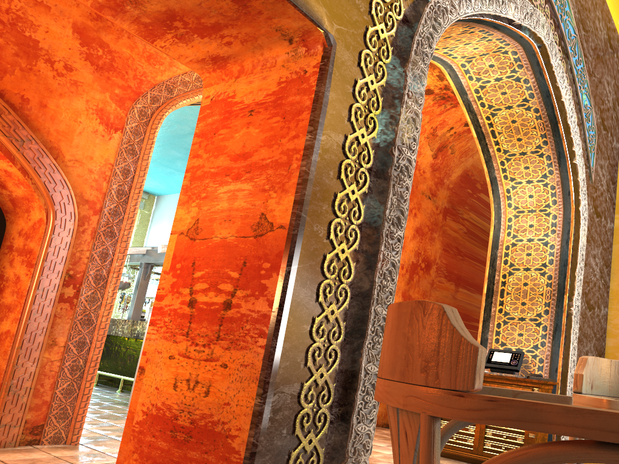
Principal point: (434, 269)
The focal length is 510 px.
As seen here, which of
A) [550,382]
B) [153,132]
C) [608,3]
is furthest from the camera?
[608,3]

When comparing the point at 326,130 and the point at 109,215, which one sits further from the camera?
the point at 109,215

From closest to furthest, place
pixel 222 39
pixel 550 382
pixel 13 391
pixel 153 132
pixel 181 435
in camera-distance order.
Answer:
1. pixel 181 435
2. pixel 222 39
3. pixel 13 391
4. pixel 153 132
5. pixel 550 382

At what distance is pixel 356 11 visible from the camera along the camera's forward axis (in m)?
2.94

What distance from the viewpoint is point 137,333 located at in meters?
9.06

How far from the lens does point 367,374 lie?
9.51 ft

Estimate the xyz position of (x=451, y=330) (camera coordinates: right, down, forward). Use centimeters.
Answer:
(3, 11, 95)

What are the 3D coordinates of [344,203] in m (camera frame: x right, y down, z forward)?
(-0.50, -0.36, 2.86)

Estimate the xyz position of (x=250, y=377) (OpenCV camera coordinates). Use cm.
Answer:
(-88, 53, 251)

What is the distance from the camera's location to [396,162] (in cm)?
315

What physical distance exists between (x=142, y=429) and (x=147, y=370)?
0.33m

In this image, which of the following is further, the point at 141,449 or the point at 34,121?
the point at 34,121

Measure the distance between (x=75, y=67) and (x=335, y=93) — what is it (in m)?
3.30

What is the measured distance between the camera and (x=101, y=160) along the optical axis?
4774 mm

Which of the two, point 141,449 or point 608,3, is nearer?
point 141,449

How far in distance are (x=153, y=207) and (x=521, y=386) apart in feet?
36.7

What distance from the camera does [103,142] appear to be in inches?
188

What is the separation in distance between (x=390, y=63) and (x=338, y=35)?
1.55ft

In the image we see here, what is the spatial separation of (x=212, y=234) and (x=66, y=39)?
311 cm

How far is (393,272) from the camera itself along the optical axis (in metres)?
3.10

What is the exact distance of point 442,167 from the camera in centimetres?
954

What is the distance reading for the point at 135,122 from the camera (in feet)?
16.4

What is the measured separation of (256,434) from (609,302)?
663 cm
